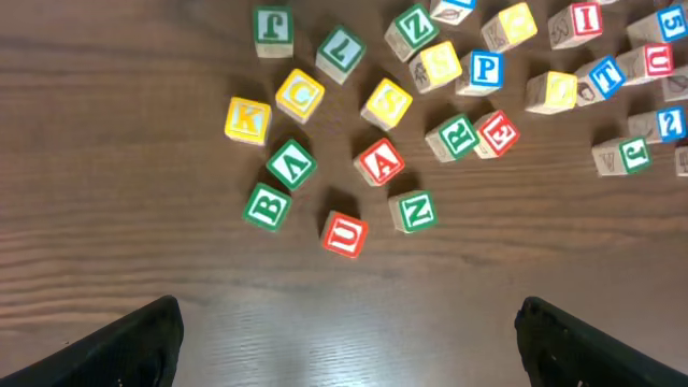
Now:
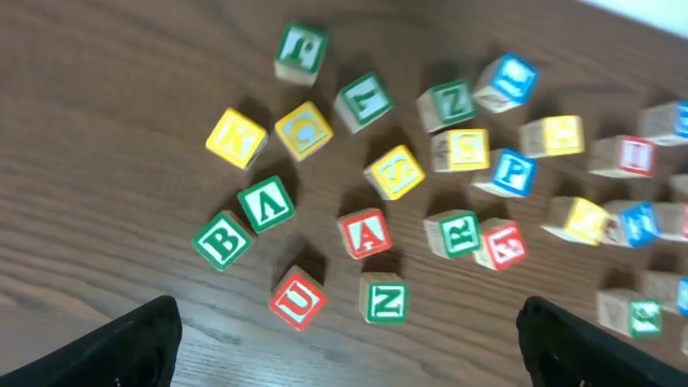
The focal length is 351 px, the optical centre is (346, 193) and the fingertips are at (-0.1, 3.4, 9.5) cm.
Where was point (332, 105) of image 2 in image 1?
[315, 66]
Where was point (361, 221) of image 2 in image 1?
[373, 152]
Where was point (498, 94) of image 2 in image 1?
[451, 6]
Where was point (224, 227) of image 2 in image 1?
[264, 195]
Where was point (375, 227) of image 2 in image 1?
[387, 153]
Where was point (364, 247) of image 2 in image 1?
[384, 173]
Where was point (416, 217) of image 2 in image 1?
[417, 137]
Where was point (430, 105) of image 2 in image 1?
[397, 37]
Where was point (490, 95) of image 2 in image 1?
[445, 9]
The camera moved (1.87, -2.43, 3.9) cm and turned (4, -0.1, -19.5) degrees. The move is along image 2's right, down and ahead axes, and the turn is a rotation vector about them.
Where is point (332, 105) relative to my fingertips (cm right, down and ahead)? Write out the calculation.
Match in image 1: (315, 66)
Lens distortion: small
Without the rotation = (315, 66) rotated by (-4, 0.1, 19.5) degrees = (355, 90)
Shift in x = 355 − 332 = 23 px
Pixels from centre = 355 − 346 = 9 px
Depth = (focal length × move right − pixels from centre × move ahead) / shift = (351 × 1.87 − 9 × 3.9) / 23 = (656.37 − 35.1) / 23 = 621.27 / 23 = 27.0 cm
Right of the camera = (x − centre x) × depth / focal length = (332 − 346) × 27.0 / 351 = -1.1 cm
Down from the camera = (y − centre y) × depth / focal length = (105 − 193) × 27.0 / 351 = -6.8 cm
Offset = (right, down, depth) − fingertips = (-1.1, -6.8, 27.0) − (-0.1, 3.4, 9.5) = (-1.0, -10.2, 17.5) cm
Would the fingertips close on that exact spot? no
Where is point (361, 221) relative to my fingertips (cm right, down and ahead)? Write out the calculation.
Match in image 1: (373, 152)
Lens distortion: small
Without the rotation = (373, 152) rotated by (-4, 0.1, 19.5) degrees = (381, 188)
Shift in y = 188 − 221 = -33 px
Pixels from centre = 188 − 193 = -5 px
Depth = (focal length × move down − pixels from centre × move ahead) / shift = (351 × (-2.43) − (-5) × 3.9) / (-33) = (-852.93 − (-19.5)) / (-33) = -833.43 / (-33) = 25.3 cm
Right of the camera = (x − centre x) × depth / focal length = (361 − 346) × 25.3 / 351 = 1.1 cm
Down from the camera = (y − centre y) × depth / focal length = (221 − 193) × 25.3 / 351 = 2.0 cm
Offset = (right, down, depth) − fingertips = (1.1, 2.0, 25.3) − (-0.1, 3.4, 9.5) = (1.2, -1.4, 15.8) cm
Would the fingertips close on that exact spot? no
